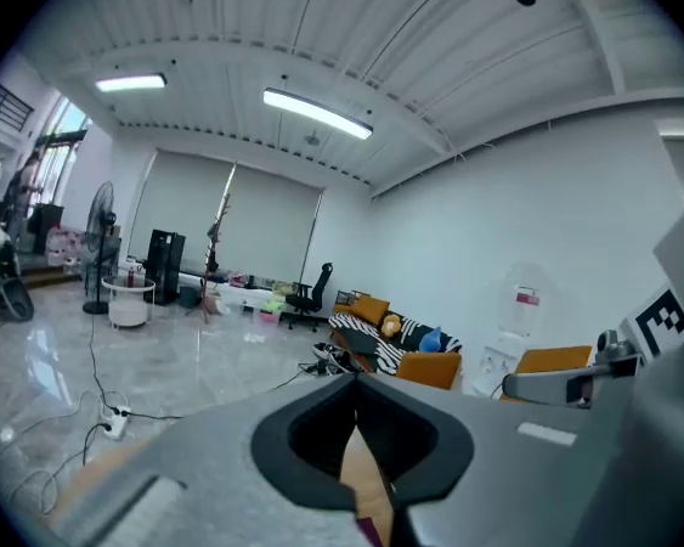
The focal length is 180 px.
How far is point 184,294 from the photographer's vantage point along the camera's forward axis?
8.330 ft

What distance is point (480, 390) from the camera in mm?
959

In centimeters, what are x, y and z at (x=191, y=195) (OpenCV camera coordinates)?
(-289.9, -155.5, 292.1)

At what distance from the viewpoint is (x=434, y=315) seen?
1892 mm

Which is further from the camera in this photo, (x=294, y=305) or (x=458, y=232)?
(x=294, y=305)

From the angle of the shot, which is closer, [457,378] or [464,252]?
[457,378]

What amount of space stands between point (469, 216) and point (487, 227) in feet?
0.952

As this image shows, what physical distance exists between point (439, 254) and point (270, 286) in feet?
10.063

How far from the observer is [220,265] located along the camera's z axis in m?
3.232

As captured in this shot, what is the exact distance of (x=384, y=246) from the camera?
325.5cm

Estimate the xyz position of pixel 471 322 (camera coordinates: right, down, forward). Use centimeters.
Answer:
(120.8, 44.3, 144.1)

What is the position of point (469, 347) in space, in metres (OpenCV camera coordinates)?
(1.176, 0.666, 1.393)

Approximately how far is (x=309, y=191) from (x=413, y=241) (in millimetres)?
2427

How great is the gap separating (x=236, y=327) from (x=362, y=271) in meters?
2.546

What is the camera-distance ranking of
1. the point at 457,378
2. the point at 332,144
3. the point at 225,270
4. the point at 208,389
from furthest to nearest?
1. the point at 225,270
2. the point at 332,144
3. the point at 457,378
4. the point at 208,389

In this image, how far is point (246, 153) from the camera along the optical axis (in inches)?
121.31

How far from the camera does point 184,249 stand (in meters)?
2.985

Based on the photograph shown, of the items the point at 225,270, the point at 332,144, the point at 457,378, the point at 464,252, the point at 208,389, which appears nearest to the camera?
the point at 208,389

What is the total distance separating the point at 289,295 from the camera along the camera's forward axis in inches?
129.23

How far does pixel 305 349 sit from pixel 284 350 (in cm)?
28.5

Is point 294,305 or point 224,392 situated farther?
point 294,305

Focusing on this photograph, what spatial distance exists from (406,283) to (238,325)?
2.513 m

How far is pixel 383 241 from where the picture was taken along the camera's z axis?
334.4cm
